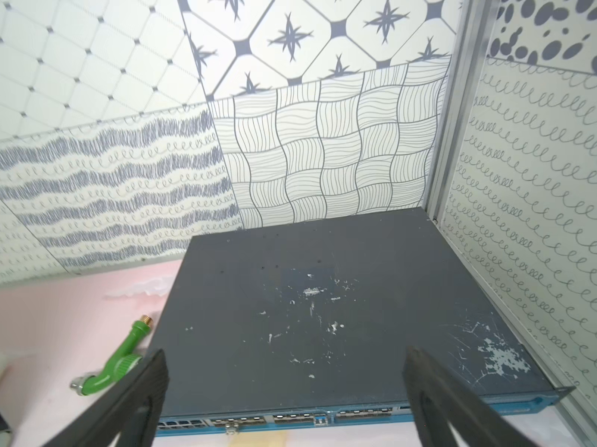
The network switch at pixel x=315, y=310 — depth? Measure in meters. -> About 0.347 meters.
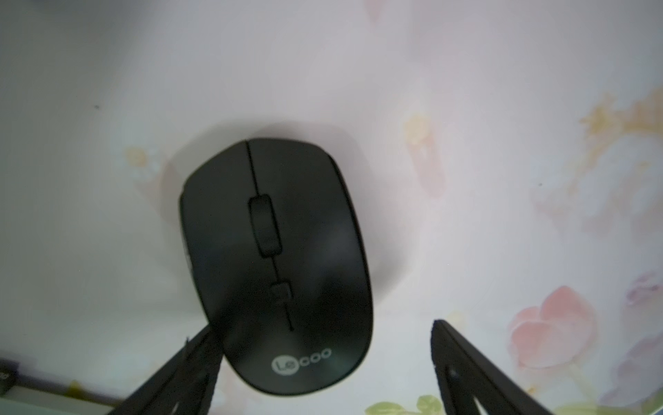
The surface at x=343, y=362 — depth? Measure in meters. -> About 0.083 meters.
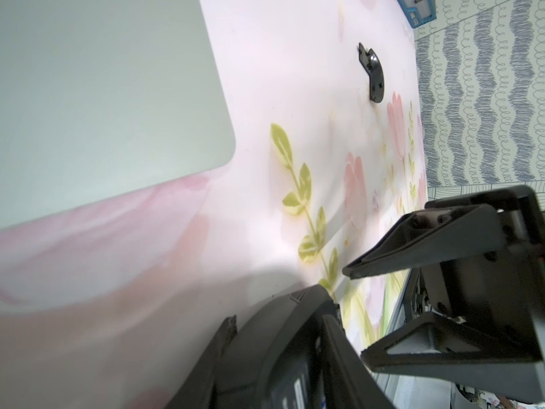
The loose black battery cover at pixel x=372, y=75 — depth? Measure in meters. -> About 0.251 meters.
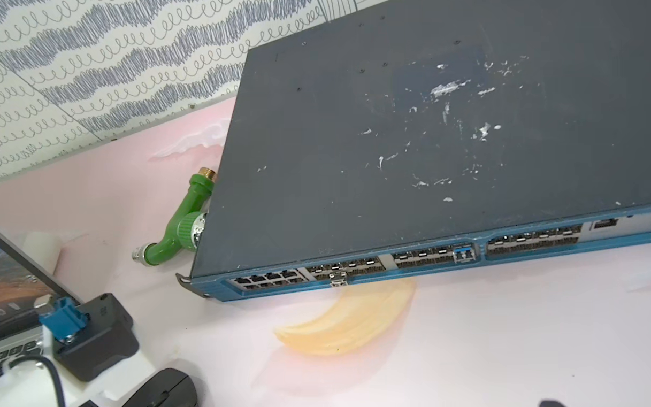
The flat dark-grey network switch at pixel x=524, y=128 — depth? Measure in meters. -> About 0.254 meters.
